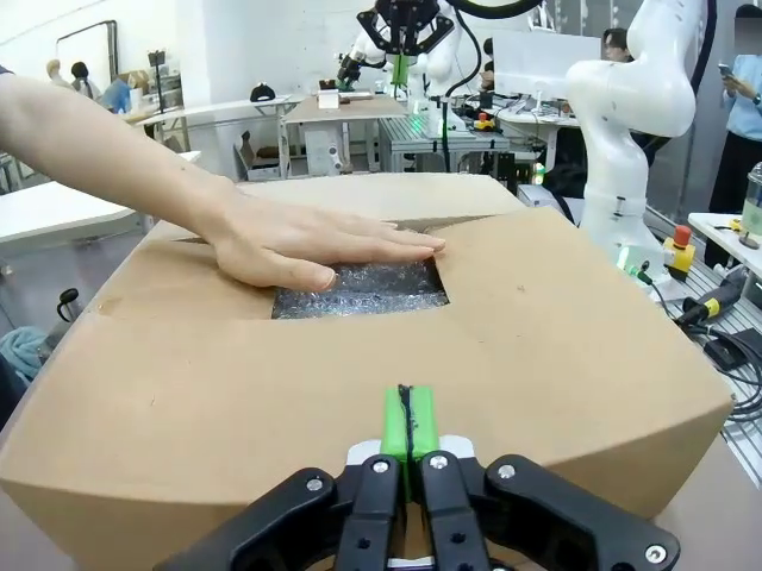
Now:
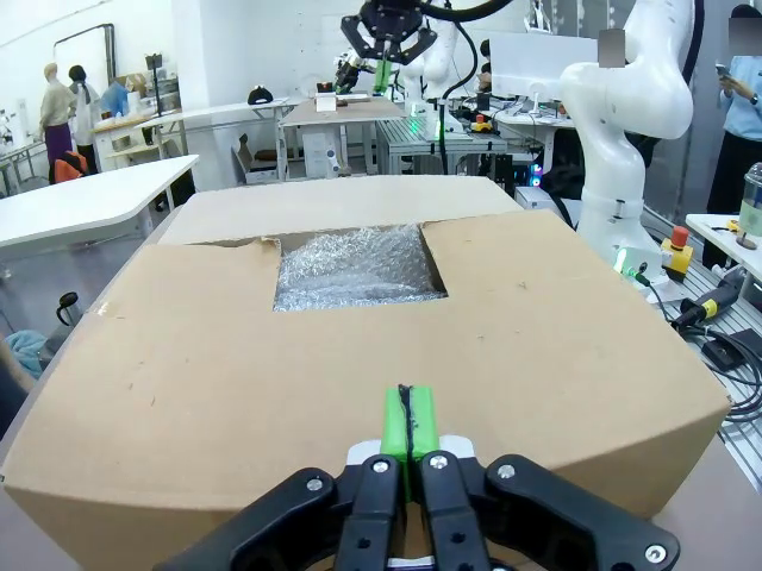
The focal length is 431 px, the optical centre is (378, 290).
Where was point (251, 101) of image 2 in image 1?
[254, 98]
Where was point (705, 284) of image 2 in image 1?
[707, 284]
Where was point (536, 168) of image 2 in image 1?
[538, 166]
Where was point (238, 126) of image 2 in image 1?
[240, 123]
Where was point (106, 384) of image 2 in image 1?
[105, 381]
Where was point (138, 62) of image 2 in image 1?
[141, 59]
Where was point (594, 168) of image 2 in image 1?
[597, 166]
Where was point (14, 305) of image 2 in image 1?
[15, 301]
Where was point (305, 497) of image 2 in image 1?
on the gripper
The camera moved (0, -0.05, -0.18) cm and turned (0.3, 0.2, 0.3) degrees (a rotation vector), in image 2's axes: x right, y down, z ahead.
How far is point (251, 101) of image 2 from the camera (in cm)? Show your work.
Match in image 1: (254, 98)
Lens distortion: too large to triangulate
Depth by eye ≈ 294.6 cm
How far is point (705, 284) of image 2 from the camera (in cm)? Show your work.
Match in image 1: (707, 284)
Lens distortion: too large to triangulate
Depth by eye ≈ 71.8 cm
